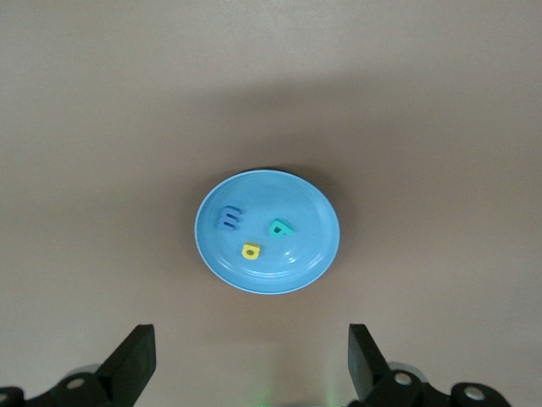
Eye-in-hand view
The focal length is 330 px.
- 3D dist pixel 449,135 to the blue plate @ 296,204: 0.209 m.
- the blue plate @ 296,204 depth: 0.447 m.
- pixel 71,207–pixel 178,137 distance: 0.197 m.
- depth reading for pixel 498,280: 0.497 m.
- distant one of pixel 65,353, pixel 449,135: Pixel 65,353.
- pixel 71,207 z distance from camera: 0.468 m.
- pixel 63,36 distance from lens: 0.369 m.
